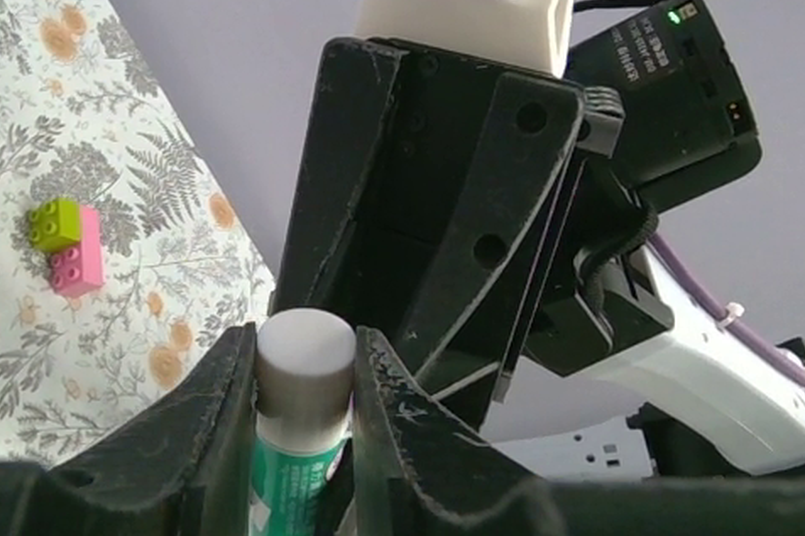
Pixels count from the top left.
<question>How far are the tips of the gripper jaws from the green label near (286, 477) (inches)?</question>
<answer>About 1.1 inches from the green label near (286, 477).</answer>
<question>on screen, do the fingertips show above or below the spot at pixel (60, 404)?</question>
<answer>In the frame, the fingertips are above the spot at pixel (60, 404).</answer>
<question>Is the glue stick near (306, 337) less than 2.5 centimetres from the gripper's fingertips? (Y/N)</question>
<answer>Y</answer>
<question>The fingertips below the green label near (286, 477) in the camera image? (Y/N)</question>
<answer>N.</answer>
